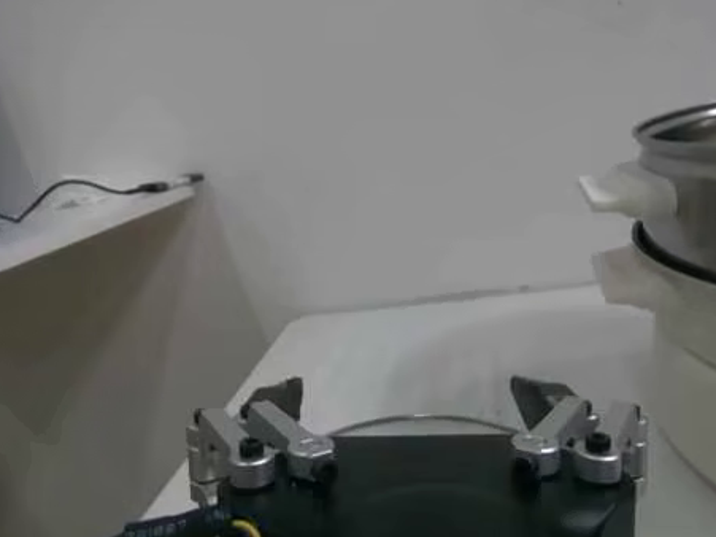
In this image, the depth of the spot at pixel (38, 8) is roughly 28 in.
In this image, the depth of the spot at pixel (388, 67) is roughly 25 in.
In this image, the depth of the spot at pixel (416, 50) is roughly 25 in.
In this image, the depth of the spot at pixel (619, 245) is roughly 25 in.
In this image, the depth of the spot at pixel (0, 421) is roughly 38 in.
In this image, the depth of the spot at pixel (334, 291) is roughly 29 in.
